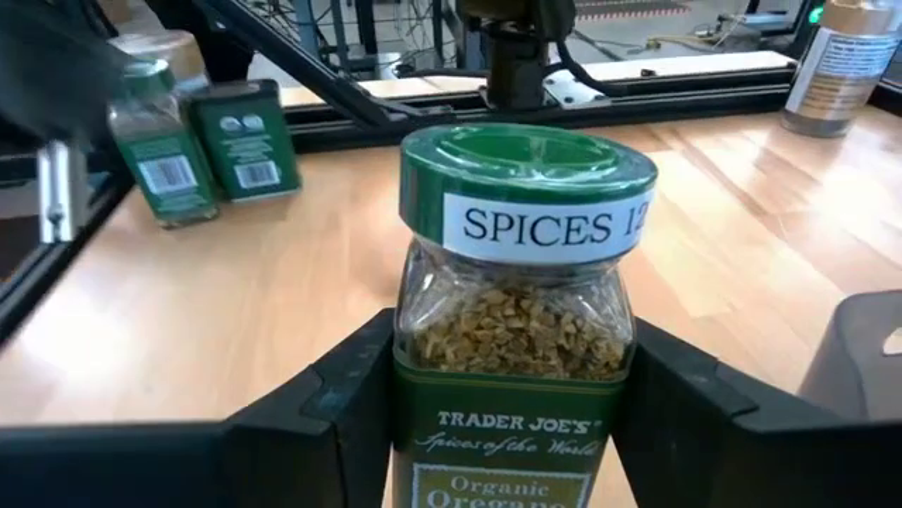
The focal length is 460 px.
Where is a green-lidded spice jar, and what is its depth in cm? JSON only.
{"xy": [527, 196], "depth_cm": 6.4}
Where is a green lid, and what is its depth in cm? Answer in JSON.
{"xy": [496, 177], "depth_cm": 6.7}
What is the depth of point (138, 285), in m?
0.283
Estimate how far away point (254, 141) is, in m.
0.338
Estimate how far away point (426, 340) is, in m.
0.077
